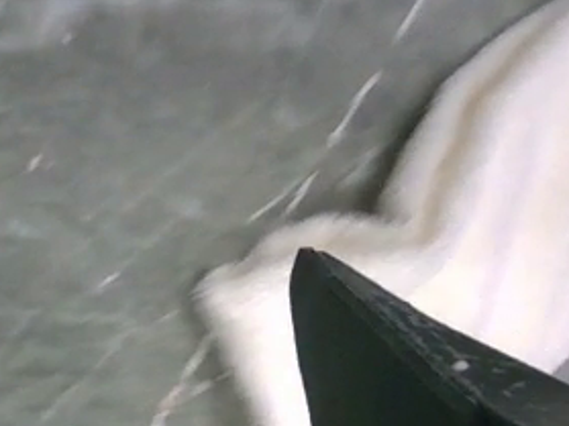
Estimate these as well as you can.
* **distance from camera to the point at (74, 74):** 24.0 cm.
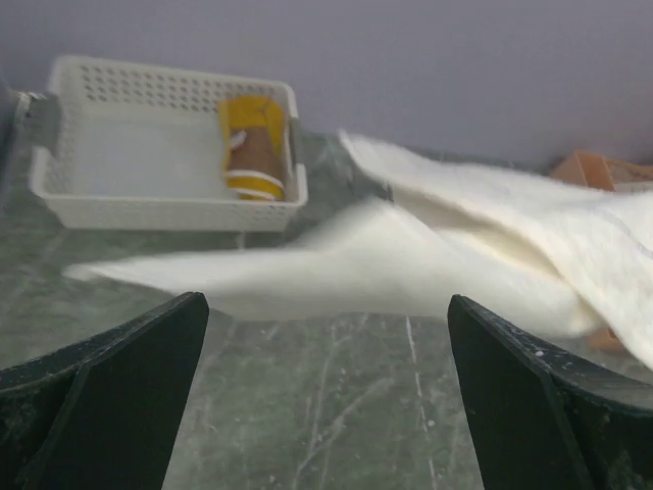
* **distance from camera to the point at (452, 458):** 53.2 cm.
